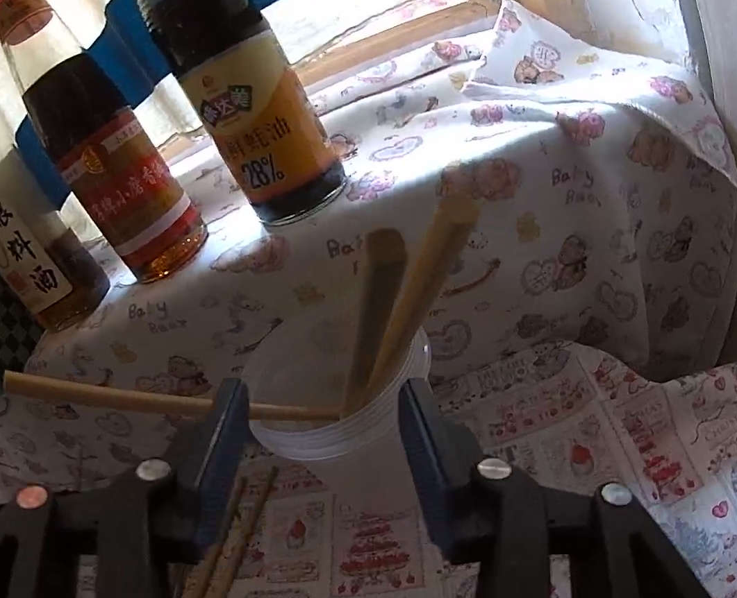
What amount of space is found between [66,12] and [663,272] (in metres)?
0.450

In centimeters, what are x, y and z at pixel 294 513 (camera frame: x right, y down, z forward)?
(-4.5, 14.0, 24.9)

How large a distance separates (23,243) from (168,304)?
0.124 meters

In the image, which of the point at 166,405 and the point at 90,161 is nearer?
the point at 166,405

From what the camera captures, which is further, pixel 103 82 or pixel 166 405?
pixel 103 82

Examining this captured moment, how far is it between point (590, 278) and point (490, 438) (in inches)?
4.86

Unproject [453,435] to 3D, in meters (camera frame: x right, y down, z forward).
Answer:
(0.020, 0.031, 0.092)

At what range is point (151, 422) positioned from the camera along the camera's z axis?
28.8cm

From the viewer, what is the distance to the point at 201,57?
0.170 metres

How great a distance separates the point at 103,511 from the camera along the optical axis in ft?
0.197

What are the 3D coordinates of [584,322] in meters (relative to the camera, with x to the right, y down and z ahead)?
(0.156, 0.018, 0.277)

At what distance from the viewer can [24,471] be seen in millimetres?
318

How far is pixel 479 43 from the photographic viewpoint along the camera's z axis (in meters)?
0.278

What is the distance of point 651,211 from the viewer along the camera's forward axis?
0.229 m

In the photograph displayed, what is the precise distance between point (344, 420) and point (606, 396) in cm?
15.7

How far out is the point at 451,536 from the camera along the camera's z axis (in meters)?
0.069

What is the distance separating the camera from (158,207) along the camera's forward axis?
0.233m

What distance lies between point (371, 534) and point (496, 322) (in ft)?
0.497

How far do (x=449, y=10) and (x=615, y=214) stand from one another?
22.1 centimetres

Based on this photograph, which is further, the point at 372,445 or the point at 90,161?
the point at 90,161

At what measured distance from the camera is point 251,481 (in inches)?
11.03

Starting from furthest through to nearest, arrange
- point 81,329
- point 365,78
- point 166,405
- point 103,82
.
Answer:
point 365,78 → point 81,329 → point 103,82 → point 166,405

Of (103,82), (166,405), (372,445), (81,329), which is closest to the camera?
(166,405)
